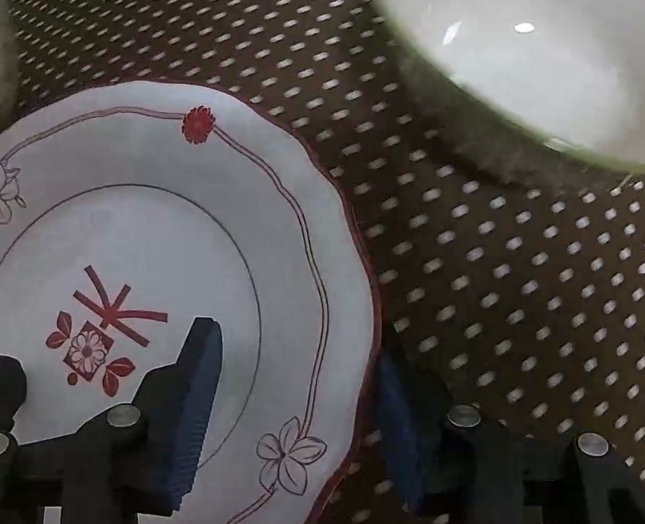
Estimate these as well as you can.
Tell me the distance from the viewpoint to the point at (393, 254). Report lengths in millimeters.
150 millimeters
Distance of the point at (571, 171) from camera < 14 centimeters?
yes
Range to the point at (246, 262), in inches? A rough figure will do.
5 inches
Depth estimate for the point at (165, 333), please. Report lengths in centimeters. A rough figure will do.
13 centimeters
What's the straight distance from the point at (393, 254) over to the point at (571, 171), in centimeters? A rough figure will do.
7 centimeters
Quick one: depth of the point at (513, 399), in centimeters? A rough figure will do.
13 centimeters
